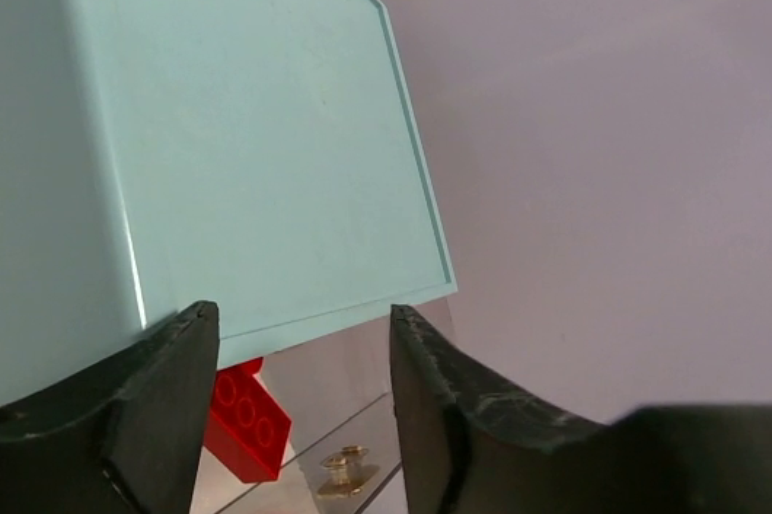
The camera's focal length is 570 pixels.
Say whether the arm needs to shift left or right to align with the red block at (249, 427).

Left, that's it.

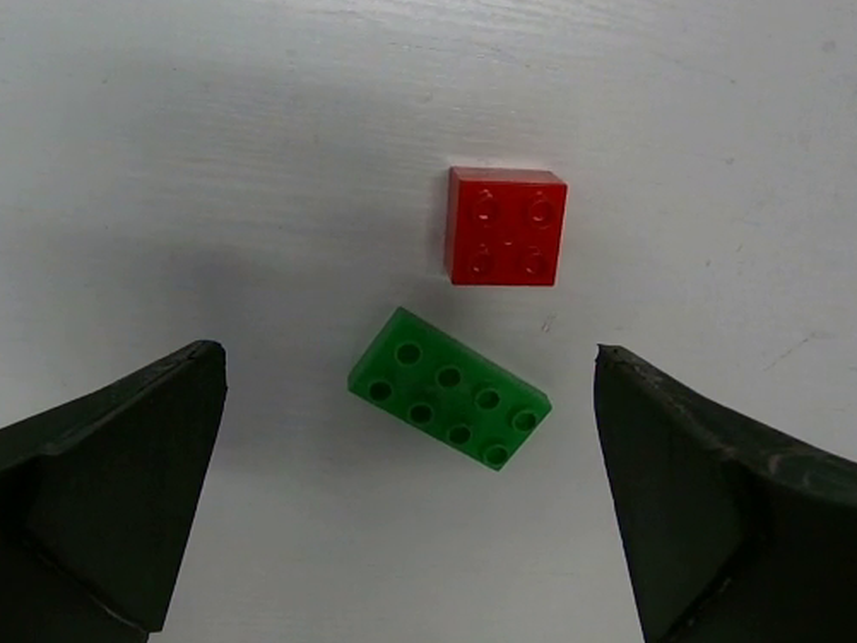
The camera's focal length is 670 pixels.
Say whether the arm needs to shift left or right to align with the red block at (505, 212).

Right, that's it.

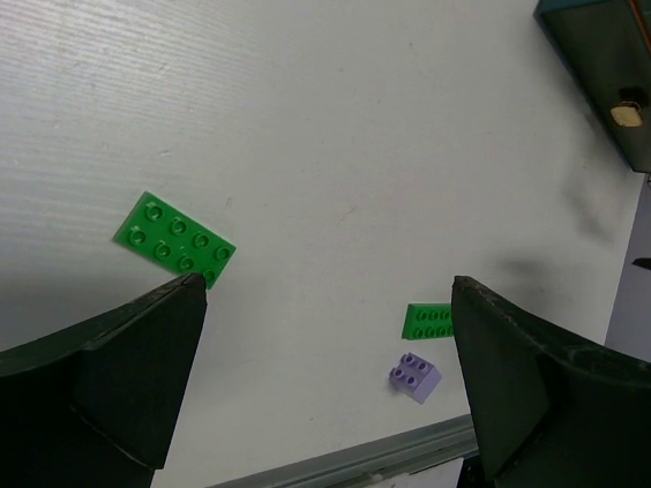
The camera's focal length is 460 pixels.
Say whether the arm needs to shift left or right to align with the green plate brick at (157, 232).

Left, that's it.

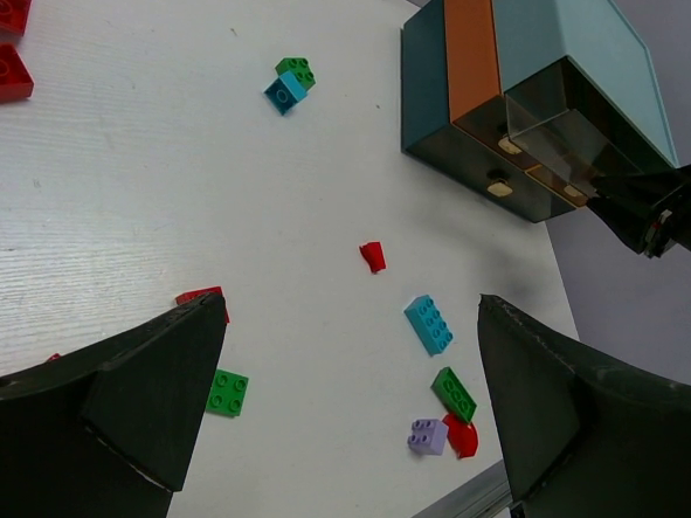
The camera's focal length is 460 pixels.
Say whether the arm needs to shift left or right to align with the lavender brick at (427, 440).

Right, that's it.

